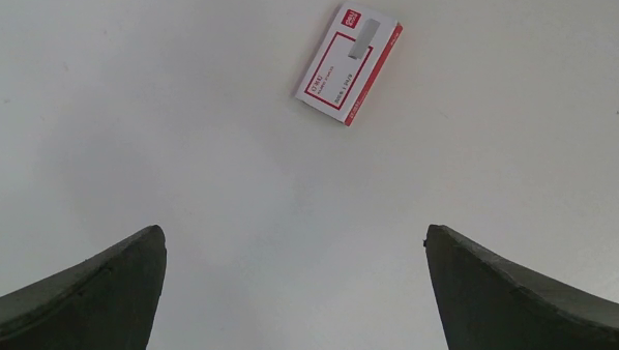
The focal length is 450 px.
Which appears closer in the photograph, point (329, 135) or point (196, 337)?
point (329, 135)

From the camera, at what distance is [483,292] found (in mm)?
105

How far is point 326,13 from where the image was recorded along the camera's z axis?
0.293 metres

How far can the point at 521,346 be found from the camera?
0.088 m

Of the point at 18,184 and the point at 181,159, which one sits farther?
the point at 18,184

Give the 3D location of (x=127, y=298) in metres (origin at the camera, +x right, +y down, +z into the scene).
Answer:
(-0.047, 0.032, 0.114)

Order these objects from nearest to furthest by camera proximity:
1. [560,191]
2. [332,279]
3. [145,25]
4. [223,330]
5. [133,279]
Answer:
1. [133,279]
2. [560,191]
3. [332,279]
4. [223,330]
5. [145,25]

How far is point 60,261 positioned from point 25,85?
0.153 m

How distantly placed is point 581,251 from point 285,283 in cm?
17.2

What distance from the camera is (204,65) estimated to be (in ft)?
1.048

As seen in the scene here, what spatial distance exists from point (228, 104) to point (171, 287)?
0.449ft

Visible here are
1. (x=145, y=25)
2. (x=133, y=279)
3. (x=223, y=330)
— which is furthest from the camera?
(x=145, y=25)

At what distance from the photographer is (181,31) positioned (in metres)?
0.327

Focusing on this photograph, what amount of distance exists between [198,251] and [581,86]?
257 mm

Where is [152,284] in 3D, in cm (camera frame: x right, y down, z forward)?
(-4.8, 3.3, 13.4)

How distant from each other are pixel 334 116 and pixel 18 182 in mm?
280

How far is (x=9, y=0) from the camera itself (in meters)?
0.385

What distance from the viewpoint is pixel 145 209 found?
328mm

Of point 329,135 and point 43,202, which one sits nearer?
point 329,135

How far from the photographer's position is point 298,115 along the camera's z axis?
0.295 meters

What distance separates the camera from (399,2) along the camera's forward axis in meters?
0.278

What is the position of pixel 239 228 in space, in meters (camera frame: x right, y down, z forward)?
(-0.048, 0.036, 0.303)

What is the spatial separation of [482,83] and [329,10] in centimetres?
10.7
